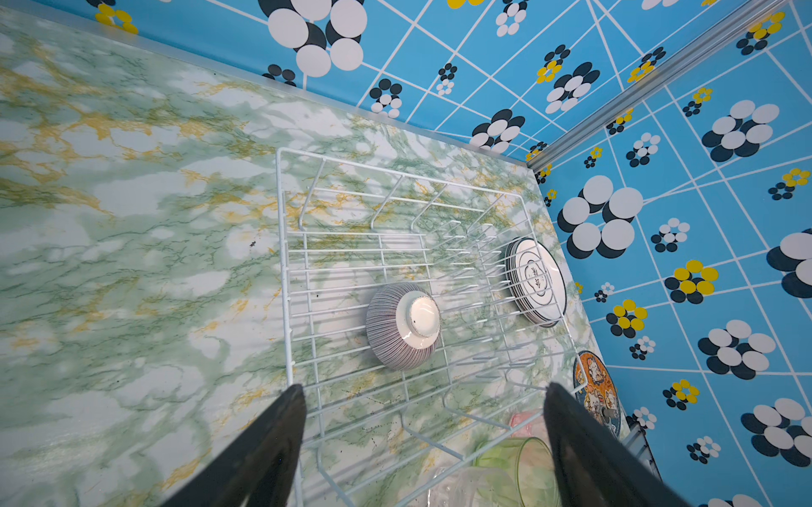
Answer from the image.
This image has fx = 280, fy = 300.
The gripper is lined up with the green tumbler at pixel <519, 461> once it moves 123 mm to the right and 315 mm down.
The left-right offset of the pink-striped ribbed bowl at pixel <402, 324> with respect to the end effector is 22 mm to the left.
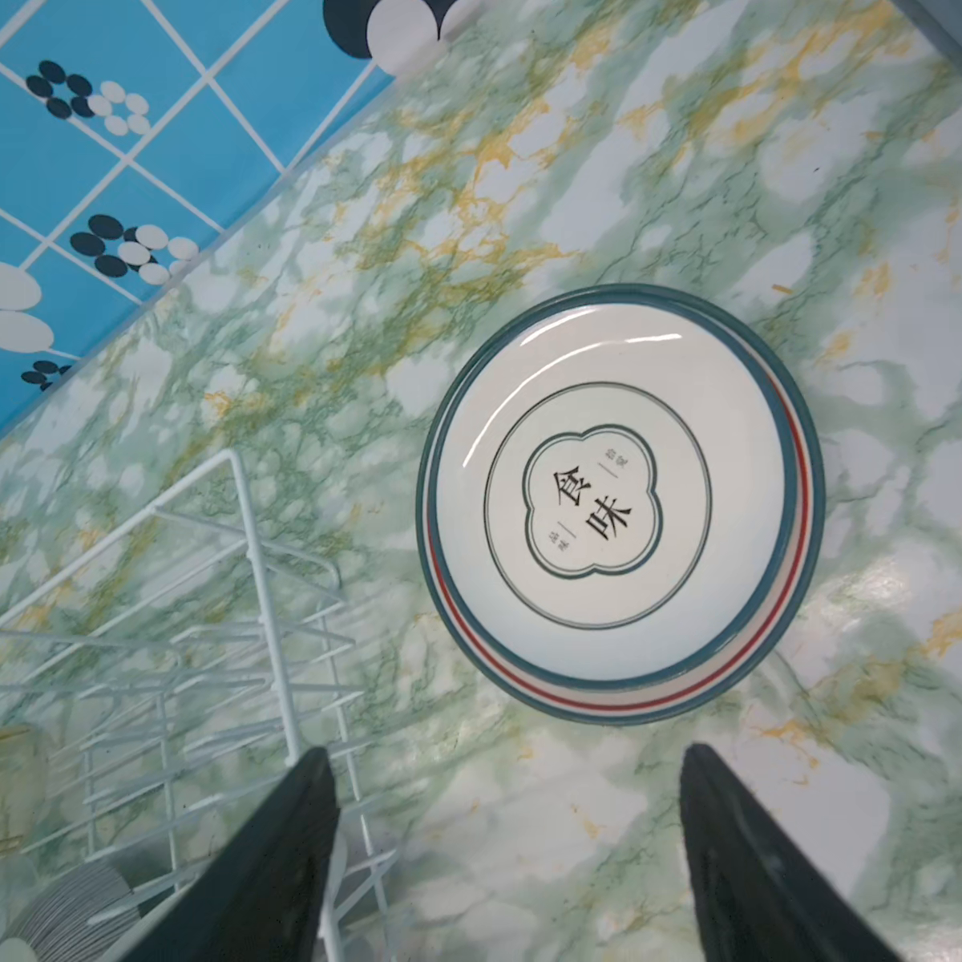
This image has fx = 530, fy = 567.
The left-right offset of the stacked plates at pixel <617, 500> with respect to the end effector is 58 mm to the right.
